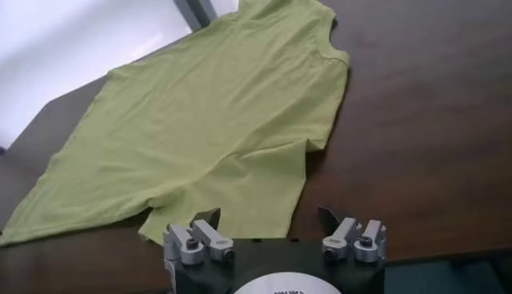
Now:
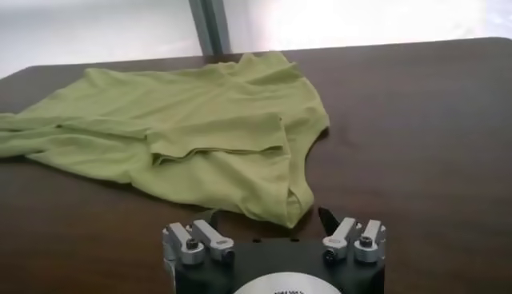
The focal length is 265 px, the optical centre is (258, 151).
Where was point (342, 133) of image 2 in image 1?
[356, 33]
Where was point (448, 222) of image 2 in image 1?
[476, 60]
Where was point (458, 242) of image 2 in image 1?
[490, 70]
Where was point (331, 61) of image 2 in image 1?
out of view
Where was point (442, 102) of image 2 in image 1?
out of view
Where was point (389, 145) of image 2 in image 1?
[402, 25]
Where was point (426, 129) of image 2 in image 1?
[431, 0]
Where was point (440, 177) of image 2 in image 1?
[458, 31]
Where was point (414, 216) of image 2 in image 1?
[445, 68]
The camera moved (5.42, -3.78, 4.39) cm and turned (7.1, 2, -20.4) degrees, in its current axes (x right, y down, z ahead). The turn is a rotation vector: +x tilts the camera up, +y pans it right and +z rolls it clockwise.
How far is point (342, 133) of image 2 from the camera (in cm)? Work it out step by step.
Same point in image 1: (356, 33)
Lens distortion: small
With the camera's turn undone = (356, 33) rotated by (-7.1, -2, 20.4) degrees = (370, 108)
Shift in x = 370 - 342 = 28 px
Pixels from centre = 370 - 258 = 112 px
Depth = (focal length · move right - pixels from centre · move ahead) / shift = (265 · 5.42 - 112 · 4.39) / 28 = (1436.3 - 491.68) / 28 = 944.62 / 28 = 33.7 cm
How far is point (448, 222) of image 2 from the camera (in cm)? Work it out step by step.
Same point in image 1: (476, 60)
Lens distortion: small
With the camera's turn undone = (476, 60) rotated by (-7.1, -2, 20.4) degrees = (469, 172)
Shift in y = 172 - 222 = -50 px
Pixels from centre = 172 - 151 = 21 px
Depth = (focal length · move down - pixels from centre · move ahead) / shift = (265 · (-3.78) - 21 · 4.39) / (-50) = (-1001.7 - 92.19) / (-50) = -1093.89 / (-50) = 21.9 cm
